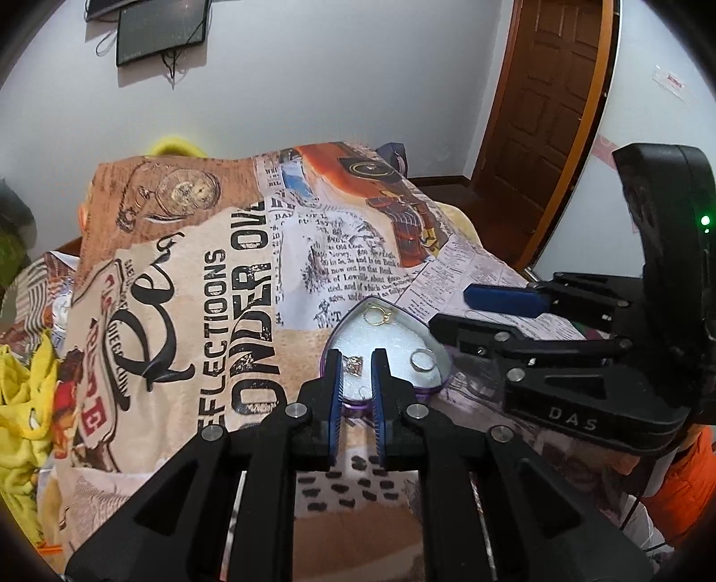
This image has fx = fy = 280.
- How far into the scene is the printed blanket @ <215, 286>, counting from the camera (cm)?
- That's 24.1cm.
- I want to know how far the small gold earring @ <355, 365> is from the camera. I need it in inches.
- Roughly 8.0in from the viewpoint.
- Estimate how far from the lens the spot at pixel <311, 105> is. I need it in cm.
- Close to 114.0cm.
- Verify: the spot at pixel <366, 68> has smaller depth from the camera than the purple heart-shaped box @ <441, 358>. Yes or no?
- no
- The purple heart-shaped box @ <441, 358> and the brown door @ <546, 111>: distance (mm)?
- 1939mm or so.
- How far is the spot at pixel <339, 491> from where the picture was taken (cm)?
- I'd estimate 13.8cm.
